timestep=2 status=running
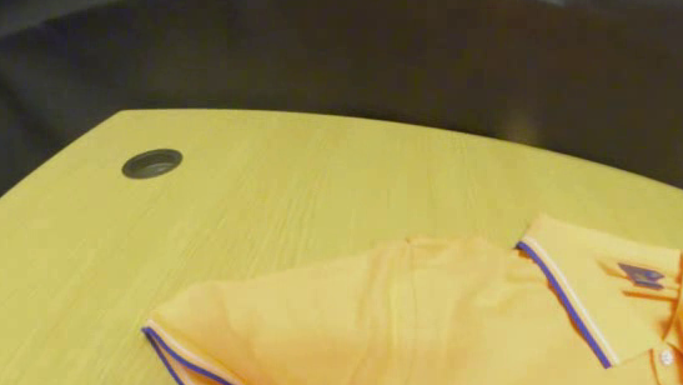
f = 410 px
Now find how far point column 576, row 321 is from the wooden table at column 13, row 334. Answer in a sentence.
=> I'd say 333 mm.
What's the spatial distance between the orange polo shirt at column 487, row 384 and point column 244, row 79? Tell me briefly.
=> Estimated: 417 mm.
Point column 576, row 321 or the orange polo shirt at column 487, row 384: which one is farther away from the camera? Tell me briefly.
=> Looks like point column 576, row 321.
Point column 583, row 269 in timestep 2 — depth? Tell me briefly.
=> Estimated at 234 mm.
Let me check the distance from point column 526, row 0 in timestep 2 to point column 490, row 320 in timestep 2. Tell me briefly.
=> Around 354 mm.
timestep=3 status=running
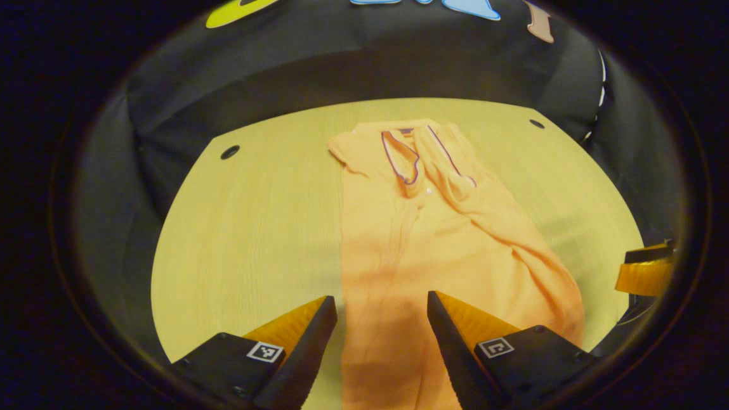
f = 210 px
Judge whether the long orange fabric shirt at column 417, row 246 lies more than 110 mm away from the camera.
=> Yes.
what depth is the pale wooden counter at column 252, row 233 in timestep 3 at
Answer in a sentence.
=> It's roughly 253 mm from the lens.
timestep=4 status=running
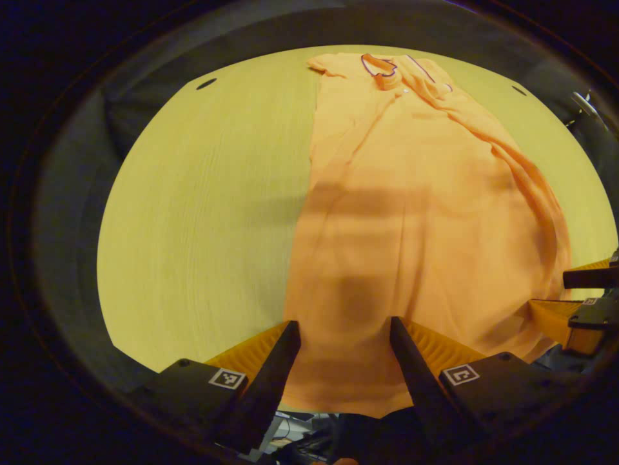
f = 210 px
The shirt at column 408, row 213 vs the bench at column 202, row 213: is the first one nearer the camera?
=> Yes.
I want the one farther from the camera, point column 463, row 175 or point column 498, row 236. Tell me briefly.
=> Point column 463, row 175.
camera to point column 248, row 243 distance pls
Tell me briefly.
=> Looks like 168 mm.
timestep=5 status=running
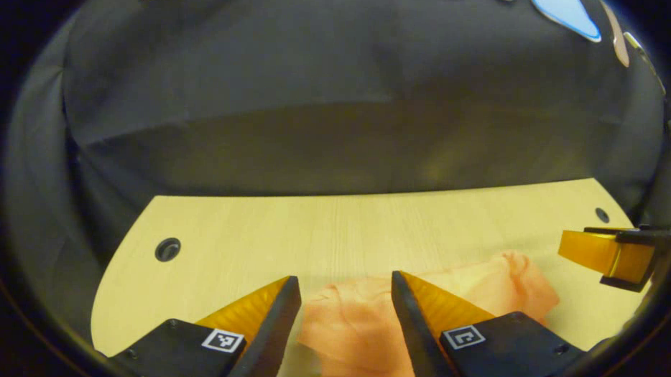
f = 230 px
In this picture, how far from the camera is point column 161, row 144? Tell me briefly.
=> Approximately 326 mm.
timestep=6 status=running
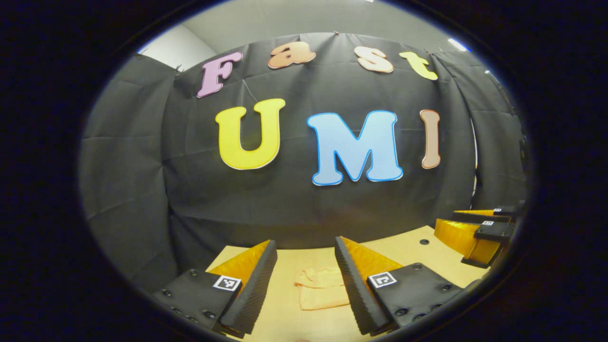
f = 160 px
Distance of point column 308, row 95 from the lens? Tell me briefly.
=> Looks like 635 mm.
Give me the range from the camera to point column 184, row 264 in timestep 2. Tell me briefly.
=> Close to 221 mm.
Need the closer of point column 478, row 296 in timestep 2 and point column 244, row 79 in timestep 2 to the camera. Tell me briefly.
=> Should be point column 478, row 296 in timestep 2.
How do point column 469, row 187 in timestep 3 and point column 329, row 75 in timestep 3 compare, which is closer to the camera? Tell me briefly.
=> Going with point column 469, row 187 in timestep 3.
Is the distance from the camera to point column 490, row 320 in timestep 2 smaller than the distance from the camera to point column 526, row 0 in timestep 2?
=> Yes.
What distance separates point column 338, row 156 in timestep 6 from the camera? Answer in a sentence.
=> The depth is 630 mm.
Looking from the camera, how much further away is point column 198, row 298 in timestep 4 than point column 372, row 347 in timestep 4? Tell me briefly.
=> 32 mm farther.
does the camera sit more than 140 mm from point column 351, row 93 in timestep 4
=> Yes.
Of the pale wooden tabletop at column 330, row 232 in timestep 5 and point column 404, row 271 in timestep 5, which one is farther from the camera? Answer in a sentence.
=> The pale wooden tabletop at column 330, row 232 in timestep 5 is farther.
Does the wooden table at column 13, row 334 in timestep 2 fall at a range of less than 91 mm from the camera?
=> No.
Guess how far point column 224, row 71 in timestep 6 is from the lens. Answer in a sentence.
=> The camera is 660 mm from point column 224, row 71 in timestep 6.
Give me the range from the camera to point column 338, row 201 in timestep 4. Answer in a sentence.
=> It's 164 mm away.
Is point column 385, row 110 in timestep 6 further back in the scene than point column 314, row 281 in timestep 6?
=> Yes.
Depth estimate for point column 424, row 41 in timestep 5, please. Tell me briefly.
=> 216 mm.
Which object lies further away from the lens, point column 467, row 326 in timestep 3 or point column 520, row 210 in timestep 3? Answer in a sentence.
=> That's point column 520, row 210 in timestep 3.
